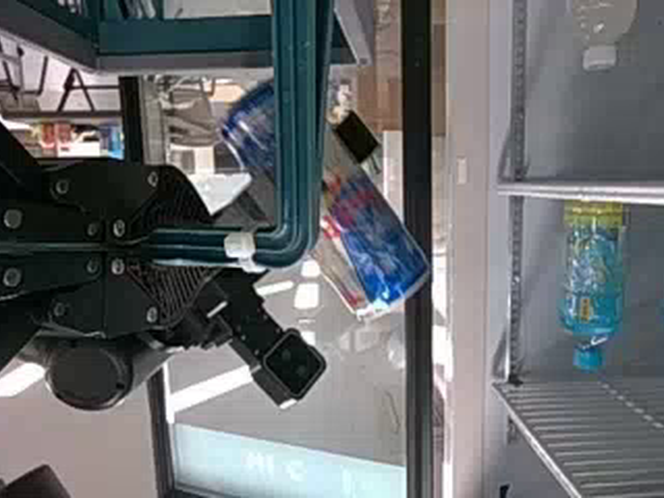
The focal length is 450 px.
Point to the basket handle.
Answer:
(297, 198)

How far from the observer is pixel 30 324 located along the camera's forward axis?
123 millimetres

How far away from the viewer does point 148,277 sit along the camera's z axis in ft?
0.523

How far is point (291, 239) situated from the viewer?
15.3 centimetres

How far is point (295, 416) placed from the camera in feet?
4.874

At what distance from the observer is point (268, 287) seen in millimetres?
1404

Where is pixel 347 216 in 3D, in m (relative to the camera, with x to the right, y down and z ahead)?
(0.009, -0.017, 0.241)

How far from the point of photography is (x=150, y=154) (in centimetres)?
149.0

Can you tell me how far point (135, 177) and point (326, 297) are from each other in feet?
3.997

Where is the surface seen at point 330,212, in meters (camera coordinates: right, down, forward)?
(0.000, -0.019, 0.241)

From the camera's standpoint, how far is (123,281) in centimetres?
15.2

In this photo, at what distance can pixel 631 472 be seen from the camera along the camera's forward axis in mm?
494
